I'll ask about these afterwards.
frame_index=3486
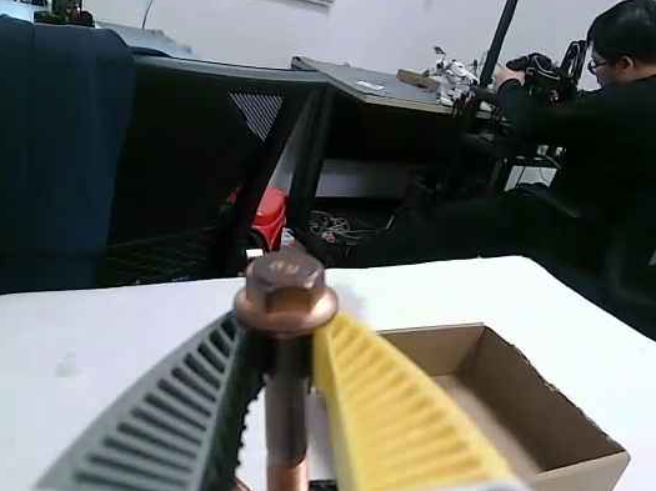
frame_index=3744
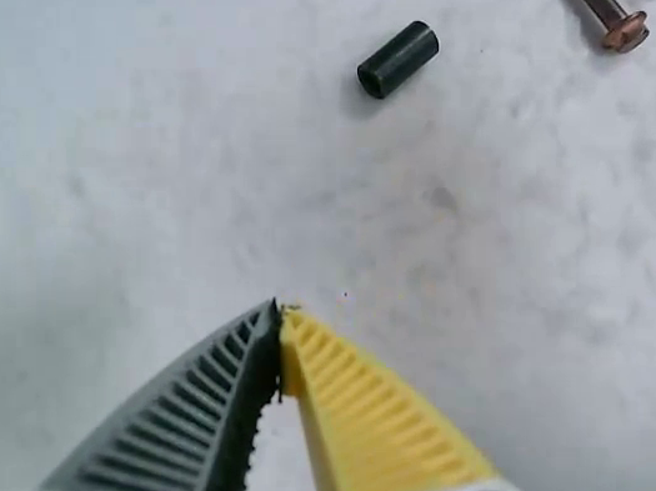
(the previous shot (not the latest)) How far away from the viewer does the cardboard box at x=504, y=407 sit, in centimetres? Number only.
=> 45.5
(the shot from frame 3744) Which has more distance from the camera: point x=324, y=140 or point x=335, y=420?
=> point x=324, y=140
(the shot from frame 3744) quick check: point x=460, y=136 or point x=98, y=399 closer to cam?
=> point x=98, y=399
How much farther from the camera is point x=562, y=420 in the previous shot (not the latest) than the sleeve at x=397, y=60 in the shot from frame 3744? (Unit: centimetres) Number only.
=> 17.4
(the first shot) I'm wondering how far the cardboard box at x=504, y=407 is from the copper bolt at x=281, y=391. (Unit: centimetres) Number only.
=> 37.5
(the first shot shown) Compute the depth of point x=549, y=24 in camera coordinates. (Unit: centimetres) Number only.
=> 288.6
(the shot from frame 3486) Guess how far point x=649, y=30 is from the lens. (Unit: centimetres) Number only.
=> 138.5
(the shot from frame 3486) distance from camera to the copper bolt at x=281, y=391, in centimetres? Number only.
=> 12.4
